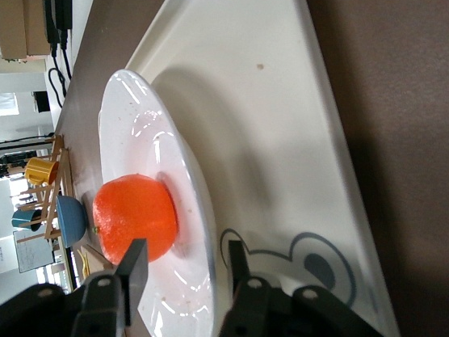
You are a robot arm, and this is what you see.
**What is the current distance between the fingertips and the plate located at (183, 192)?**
70 mm

